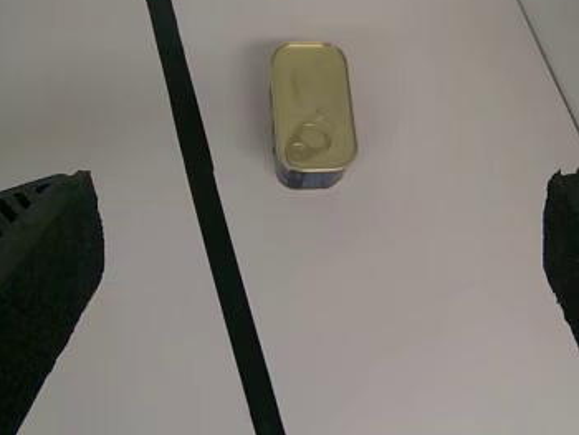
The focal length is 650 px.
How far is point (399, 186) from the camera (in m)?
0.500
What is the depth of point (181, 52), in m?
0.507
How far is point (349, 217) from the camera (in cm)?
48.1
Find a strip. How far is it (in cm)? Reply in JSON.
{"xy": [245, 344], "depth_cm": 43.0}
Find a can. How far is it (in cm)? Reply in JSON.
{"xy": [315, 143], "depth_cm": 45.0}
